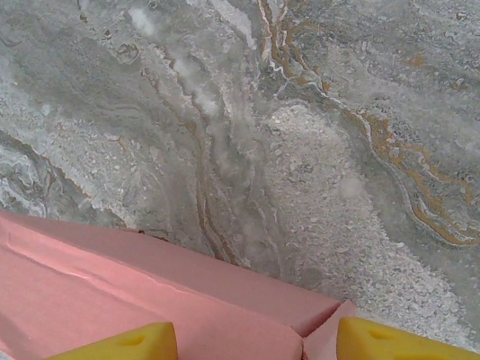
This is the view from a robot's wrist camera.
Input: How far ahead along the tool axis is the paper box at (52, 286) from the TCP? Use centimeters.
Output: 2.8 centimeters
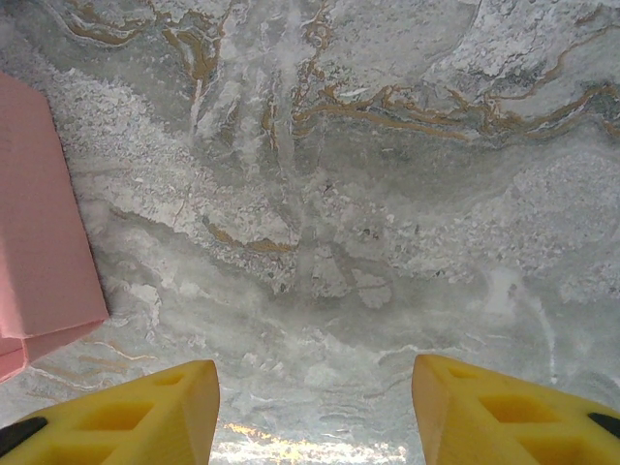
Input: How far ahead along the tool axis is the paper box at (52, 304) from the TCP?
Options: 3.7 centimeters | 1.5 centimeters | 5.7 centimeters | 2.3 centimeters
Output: 3.7 centimeters
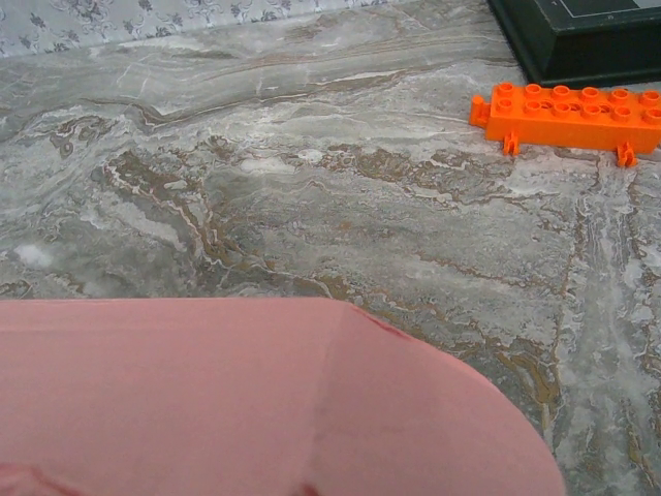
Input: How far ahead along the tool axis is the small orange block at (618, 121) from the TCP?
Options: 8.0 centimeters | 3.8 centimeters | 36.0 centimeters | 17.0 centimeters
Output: 17.0 centimeters
